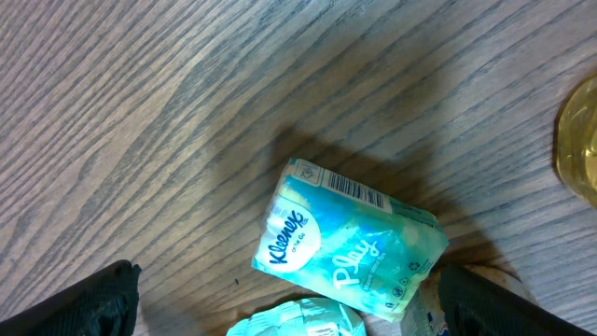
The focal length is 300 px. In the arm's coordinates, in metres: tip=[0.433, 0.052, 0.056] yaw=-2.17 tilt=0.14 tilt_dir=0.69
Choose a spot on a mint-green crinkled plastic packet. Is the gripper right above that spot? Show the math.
Mint-green crinkled plastic packet: at (351, 244)
Where the gripper would land: (306, 219)
Gap right in the picture ~ 0.019 m
Gap up in the picture ~ -0.010 m
Picture right, in the arm's axes = (cos(yaw), sin(yaw)) = (cos(-2.17), sin(-2.17)) = (-0.564, -0.826)
Picture up, in the arm's axes = (-sin(yaw), cos(yaw)) = (0.826, -0.564)
Move = gap right * picture right + gap up * picture up = 0.019 * (-0.564, -0.826) + (-0.010) * (0.826, -0.564) = (-0.019, -0.010) m
Target = tip + move = (0.433, 0.052) + (-0.019, -0.010) = (0.414, 0.042) m
Distance to move = sqrt((-0.019)**2 + (-0.010)**2) = 0.021 m
Lined up (within 0.02 m)? 0.021 >= 0.02, so no
